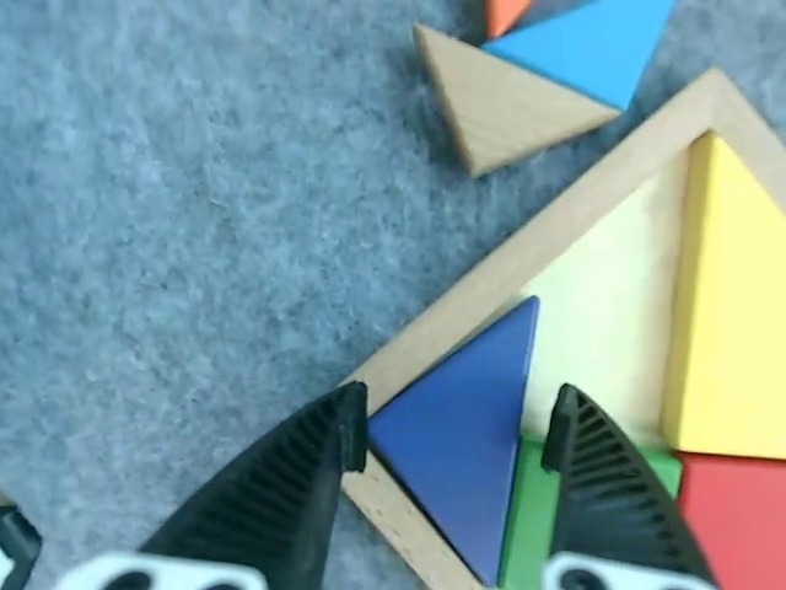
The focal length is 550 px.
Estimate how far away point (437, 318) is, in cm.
12.1
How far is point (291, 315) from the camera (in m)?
0.13
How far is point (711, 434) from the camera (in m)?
0.12
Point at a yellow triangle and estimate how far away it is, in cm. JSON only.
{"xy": [736, 307], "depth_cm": 11.9}
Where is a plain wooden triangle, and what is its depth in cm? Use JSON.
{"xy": [504, 105], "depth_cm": 11.7}
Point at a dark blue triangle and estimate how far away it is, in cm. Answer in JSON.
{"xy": [473, 406], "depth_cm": 12.1}
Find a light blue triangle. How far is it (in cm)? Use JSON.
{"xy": [590, 44], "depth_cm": 11.7}
